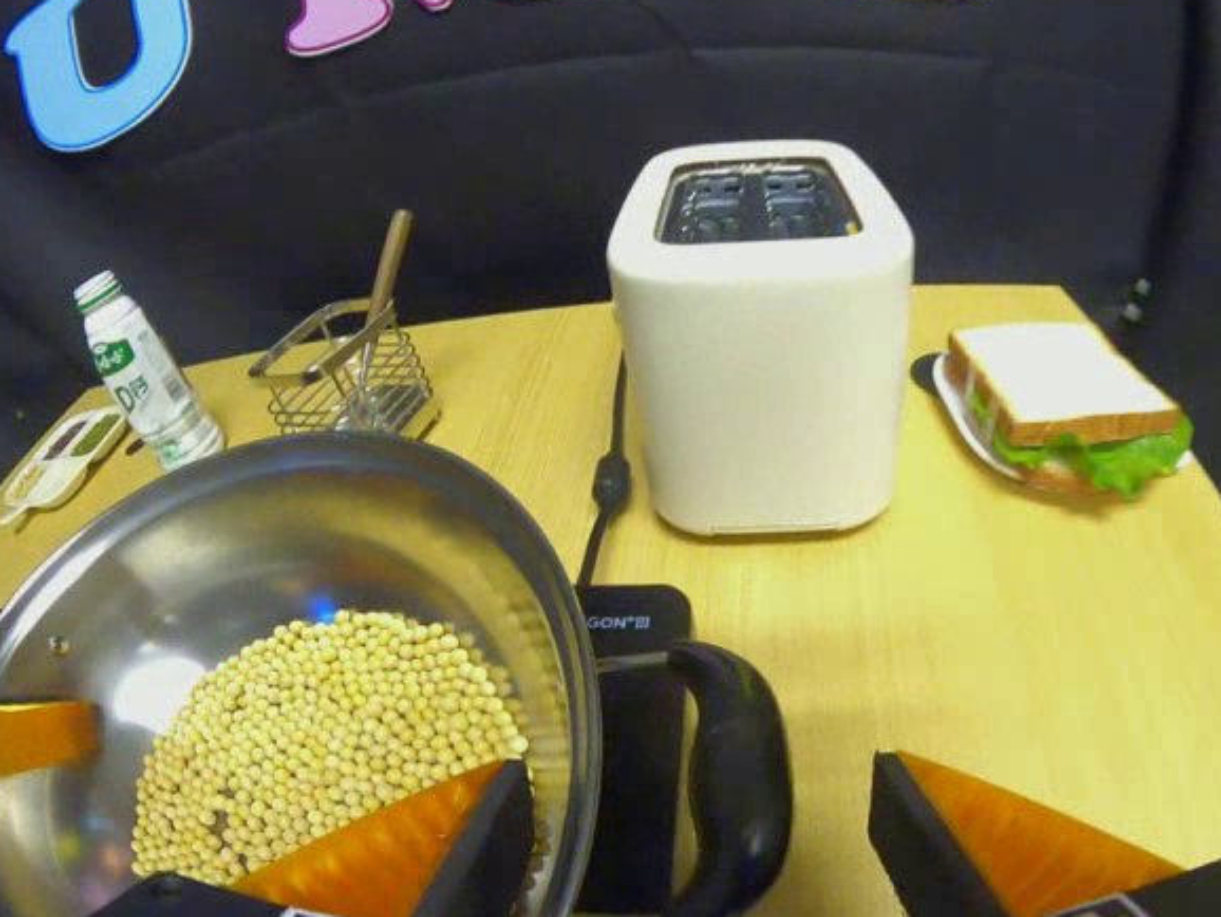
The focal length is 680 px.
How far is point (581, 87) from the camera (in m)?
0.564
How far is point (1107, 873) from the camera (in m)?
0.076
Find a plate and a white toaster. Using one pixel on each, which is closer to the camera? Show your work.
Plate: at (966, 425), depth ≈ 38.1 cm
White toaster: at (759, 339), depth ≈ 26.3 cm
Compare the depths: 26.3 < 38.1
Closer to the camera: white toaster
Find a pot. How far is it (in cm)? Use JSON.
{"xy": [267, 569], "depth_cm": 26.1}
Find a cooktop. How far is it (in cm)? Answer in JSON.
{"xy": [630, 622], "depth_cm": 26.1}
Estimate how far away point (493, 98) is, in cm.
56.4
